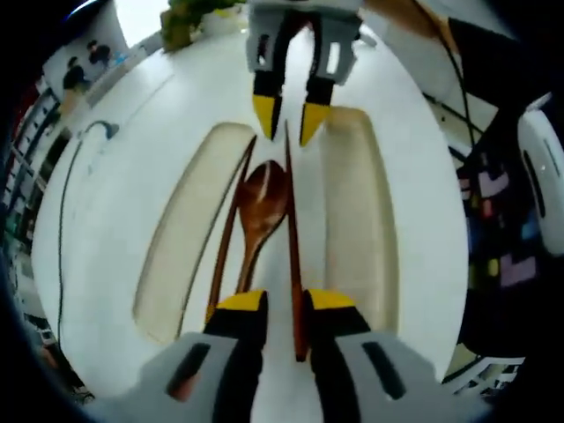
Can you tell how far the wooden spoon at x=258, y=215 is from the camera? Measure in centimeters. 13.6 cm
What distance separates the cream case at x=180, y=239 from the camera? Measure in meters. 0.142 m
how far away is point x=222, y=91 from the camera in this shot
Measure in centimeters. 23.2 cm
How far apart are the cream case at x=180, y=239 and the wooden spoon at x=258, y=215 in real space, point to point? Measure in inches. 3.0 in
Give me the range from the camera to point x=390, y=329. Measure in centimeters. 10.8 cm
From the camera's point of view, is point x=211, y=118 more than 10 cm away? yes
